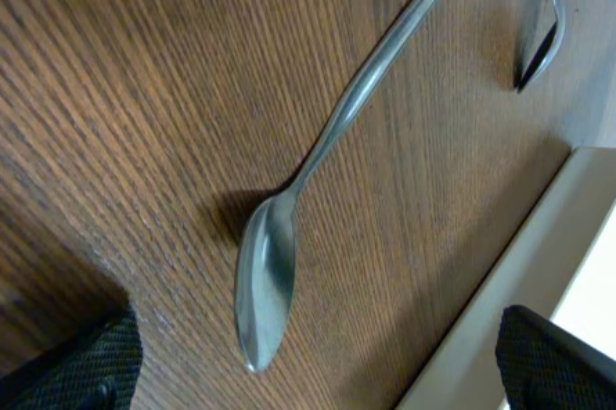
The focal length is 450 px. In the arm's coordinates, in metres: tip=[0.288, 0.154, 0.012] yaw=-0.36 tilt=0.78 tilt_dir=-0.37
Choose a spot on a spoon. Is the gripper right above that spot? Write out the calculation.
Spoon: pixel (266, 266)
Where the gripper would land: (267, 293)
Gap right in the image ≈ 0.004 m
Gap up in the image ≈ 0.005 m
Image right, in the arm's axes = (cos(yaw), sin(yaw)) = (cos(-0.36), sin(-0.36)) = (0.936, -0.352)
Image up, in the arm's axes = (-sin(yaw), cos(yaw)) = (0.352, 0.936)
Move = gap right × image right + gap up × image up = 0.004 × (0.936, -0.352) + 0.005 × (0.352, 0.936) = (0.006, 0.003) m
Goal = tip + move = (0.288, 0.154) + (0.006, 0.003) = (0.294, 0.157) m
Distance to move = √(0.006² + 0.003²) = 0.007 m
Lined up (within 0.02 m)? 0.007 < 0.02, so yes
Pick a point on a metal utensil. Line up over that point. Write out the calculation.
Metal utensil: pixel (543, 58)
Where the gripper would land: (267, 293)
Gap right in the image ≈ 0.156 m
Gap up in the image ≈ 0.032 m
Image right, in the arm's axes = (cos(yaw), sin(yaw)) = (cos(-0.36), sin(-0.36)) = (0.936, -0.352)
Image up, in the arm's axes = (-sin(yaw), cos(yaw)) = (0.352, 0.936)
Move = gap right × image right + gap up × image up = 0.156 × (0.936, -0.352) + 0.032 × (0.352, 0.936) = (0.157, -0.025) m
Goal = tip + move = (0.288, 0.154) + (0.157, -0.025) = (0.445, 0.129) m
Distance to move = √(0.157² + (-0.025)²) = 0.159 m
Lined up before the move (within 0.02 m)? 0.159 ≥ 0.02, so no
